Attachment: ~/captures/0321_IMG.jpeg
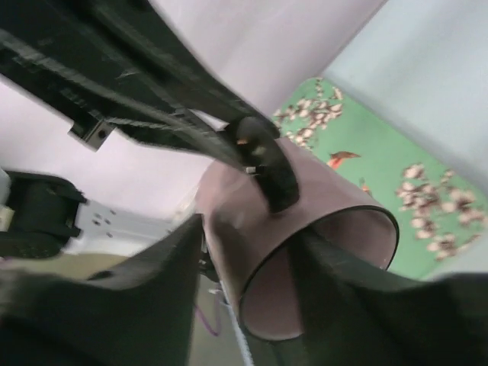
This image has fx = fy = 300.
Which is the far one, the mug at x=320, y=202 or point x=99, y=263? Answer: point x=99, y=263
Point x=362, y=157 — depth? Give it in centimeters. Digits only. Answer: 50.1
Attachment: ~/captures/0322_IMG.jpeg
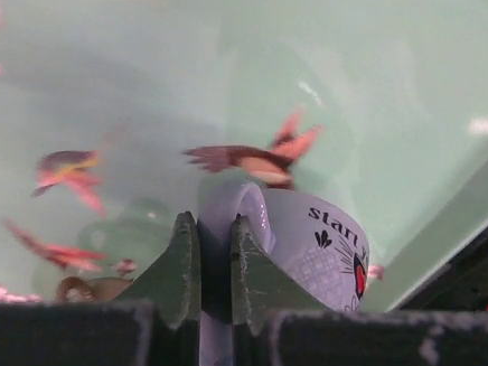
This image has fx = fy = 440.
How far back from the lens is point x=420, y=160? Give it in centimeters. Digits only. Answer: 19.6
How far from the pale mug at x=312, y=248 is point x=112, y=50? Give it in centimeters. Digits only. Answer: 10.9
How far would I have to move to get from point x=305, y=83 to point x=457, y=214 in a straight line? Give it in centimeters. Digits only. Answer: 10.4
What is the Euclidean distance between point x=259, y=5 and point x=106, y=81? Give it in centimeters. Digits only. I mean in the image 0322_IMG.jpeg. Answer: 7.2
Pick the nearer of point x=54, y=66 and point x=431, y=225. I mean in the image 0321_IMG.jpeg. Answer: point x=54, y=66
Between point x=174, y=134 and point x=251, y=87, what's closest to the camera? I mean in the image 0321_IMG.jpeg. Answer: point x=174, y=134
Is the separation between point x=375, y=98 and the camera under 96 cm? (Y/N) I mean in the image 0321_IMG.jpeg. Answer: Y.
